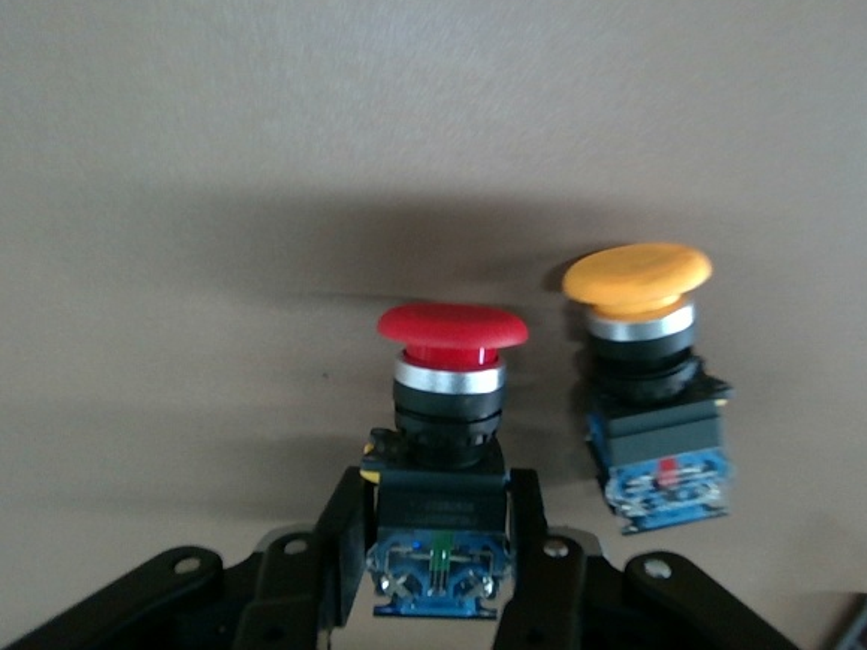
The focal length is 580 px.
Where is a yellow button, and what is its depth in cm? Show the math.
Pixel: (636, 283)
Edge pixels: (564, 282), (701, 282)
Size in the image = 701 - 564 = 137 px
Real size ≈ 3.6 cm
Depth = focal length · real size / size in the image = 580 · 3.6 / 137 = 15.2 cm
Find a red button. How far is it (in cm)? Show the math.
Pixel: (456, 336)
Edge pixels: (386, 336), (526, 336)
Size in the image = 526 - 386 = 140 px
Real size ≈ 3.6 cm
Depth = focal length · real size / size in the image = 580 · 3.6 / 140 = 14.9 cm
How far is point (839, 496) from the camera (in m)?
0.201
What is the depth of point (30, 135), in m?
0.159
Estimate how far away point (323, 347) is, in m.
0.178
